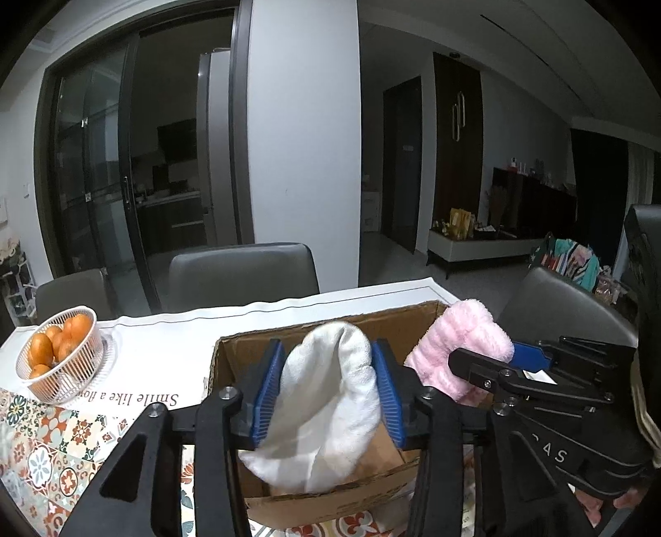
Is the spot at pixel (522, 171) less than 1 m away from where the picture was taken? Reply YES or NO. NO
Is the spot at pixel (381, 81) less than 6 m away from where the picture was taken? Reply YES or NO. YES
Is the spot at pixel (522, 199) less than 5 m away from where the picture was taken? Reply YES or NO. YES
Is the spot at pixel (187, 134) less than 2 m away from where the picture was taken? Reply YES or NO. NO
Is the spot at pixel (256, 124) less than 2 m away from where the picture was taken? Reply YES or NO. YES
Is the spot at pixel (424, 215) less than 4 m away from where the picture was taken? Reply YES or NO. YES
